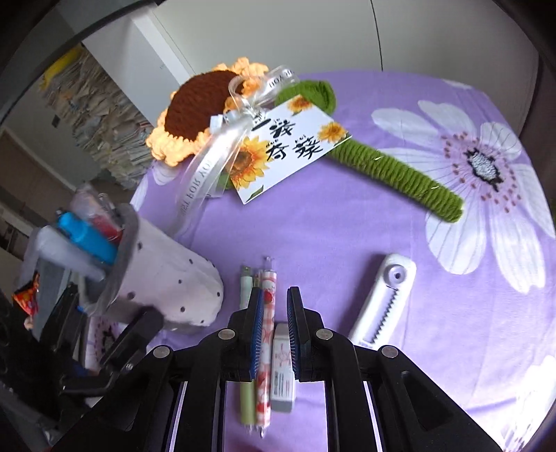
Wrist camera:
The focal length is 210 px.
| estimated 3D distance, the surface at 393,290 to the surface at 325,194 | 9.6 cm. |
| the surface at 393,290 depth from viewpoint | 11.4 cm. |
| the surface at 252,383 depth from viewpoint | 12.2 cm. |
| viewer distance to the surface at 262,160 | 17.9 cm. |
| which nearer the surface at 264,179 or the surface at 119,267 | The surface at 119,267. |
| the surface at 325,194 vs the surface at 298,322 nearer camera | The surface at 298,322. |
